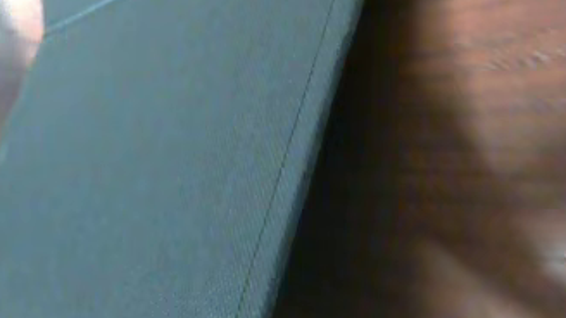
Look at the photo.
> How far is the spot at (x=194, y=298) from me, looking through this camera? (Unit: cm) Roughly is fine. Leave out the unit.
10
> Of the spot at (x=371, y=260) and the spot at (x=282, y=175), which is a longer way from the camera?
spot at (x=371, y=260)
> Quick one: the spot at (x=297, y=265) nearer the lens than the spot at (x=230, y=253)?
No.
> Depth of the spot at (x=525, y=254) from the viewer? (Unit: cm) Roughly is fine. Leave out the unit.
9
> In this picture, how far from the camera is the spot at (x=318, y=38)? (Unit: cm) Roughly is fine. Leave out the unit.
10
